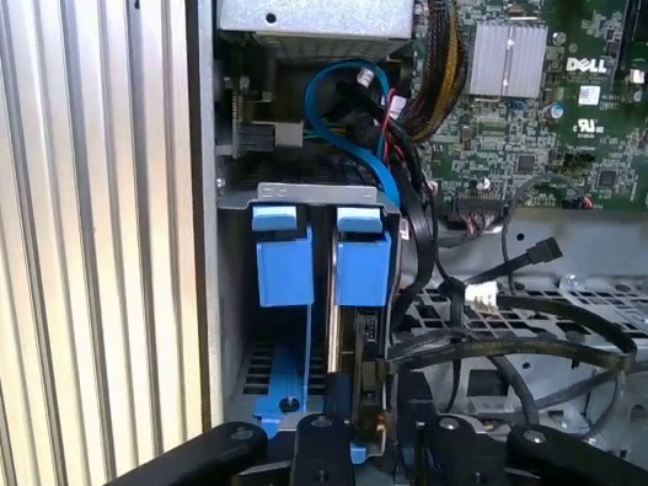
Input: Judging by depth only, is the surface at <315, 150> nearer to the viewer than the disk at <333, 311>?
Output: No
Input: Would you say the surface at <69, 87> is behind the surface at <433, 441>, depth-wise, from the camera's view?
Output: Yes
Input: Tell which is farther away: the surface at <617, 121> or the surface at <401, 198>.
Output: The surface at <617, 121>
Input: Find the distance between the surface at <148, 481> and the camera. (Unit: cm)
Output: 8.9 cm
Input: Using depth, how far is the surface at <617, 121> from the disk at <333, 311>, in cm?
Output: 24.0 cm
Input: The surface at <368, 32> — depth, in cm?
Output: 15.6 cm
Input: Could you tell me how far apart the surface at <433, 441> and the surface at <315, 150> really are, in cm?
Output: 16.3 cm
